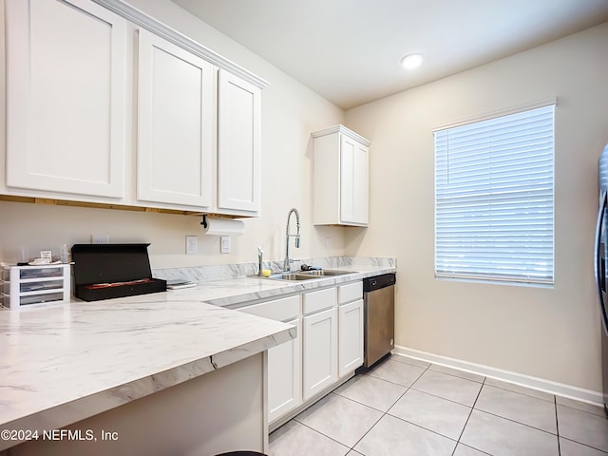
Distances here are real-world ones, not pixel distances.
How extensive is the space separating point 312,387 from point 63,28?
7.65ft

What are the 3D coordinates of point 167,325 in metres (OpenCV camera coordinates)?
(-0.47, 0.33, 1.04)

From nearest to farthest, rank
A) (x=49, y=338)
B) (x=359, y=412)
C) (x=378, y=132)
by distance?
(x=49, y=338)
(x=359, y=412)
(x=378, y=132)

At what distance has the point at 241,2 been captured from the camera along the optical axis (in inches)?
78.2

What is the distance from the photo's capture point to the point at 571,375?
226 cm

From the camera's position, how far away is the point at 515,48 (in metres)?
2.47

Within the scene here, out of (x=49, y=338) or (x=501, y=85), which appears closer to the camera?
(x=49, y=338)

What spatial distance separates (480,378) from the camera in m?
2.56

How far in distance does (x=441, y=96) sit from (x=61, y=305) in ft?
10.8

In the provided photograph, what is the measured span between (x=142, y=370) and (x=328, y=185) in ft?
8.30

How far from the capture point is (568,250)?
2.28 metres

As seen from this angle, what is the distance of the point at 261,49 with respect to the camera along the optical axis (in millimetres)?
2512

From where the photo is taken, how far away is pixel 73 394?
562 millimetres

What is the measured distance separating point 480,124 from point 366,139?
3.67ft

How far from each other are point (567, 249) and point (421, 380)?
1519 mm

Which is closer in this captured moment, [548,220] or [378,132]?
[548,220]

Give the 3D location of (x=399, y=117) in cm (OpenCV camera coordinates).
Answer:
(101, -117, 319)

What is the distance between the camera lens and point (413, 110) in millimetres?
3088

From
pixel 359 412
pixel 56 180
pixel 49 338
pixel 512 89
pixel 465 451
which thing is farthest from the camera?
pixel 512 89

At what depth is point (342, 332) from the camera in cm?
235

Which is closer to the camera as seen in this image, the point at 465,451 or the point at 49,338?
the point at 49,338

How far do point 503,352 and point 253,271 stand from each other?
221cm

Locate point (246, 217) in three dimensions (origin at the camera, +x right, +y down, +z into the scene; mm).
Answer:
(-400, -76, 2102)
